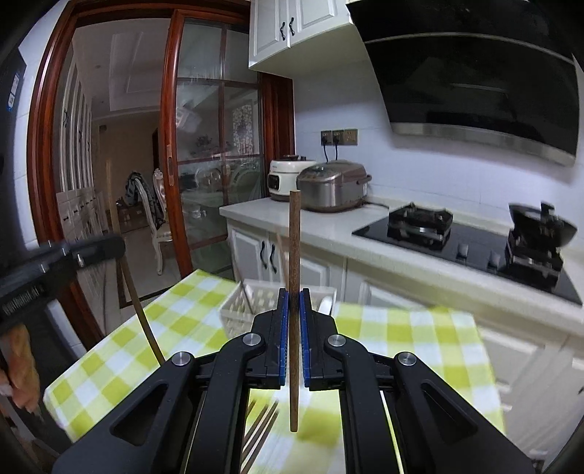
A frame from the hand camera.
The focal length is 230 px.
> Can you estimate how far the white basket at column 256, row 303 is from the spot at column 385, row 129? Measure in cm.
106.5 cm
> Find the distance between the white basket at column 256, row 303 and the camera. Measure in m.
0.350 m
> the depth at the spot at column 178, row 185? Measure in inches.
43.2 in
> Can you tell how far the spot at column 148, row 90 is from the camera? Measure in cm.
309.8 cm
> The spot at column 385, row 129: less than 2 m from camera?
yes
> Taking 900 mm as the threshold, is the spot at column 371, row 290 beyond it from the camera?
no
